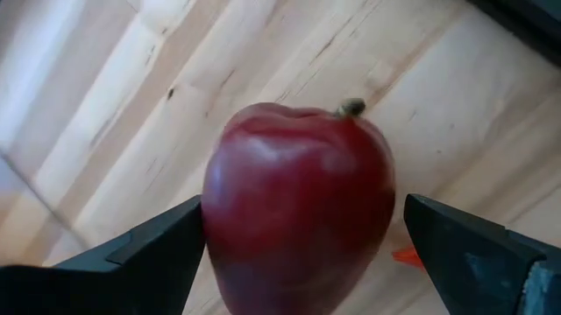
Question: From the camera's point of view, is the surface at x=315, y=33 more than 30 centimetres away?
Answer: nope

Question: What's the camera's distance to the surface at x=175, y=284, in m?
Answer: Somewhere near 0.080 metres.

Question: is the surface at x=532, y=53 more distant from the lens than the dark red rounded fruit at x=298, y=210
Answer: yep

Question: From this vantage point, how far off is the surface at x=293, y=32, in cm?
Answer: I'd estimate 14.3 centimetres.

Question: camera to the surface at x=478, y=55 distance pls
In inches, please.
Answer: About 4.7 inches.

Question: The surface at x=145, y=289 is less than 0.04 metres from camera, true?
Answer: nope

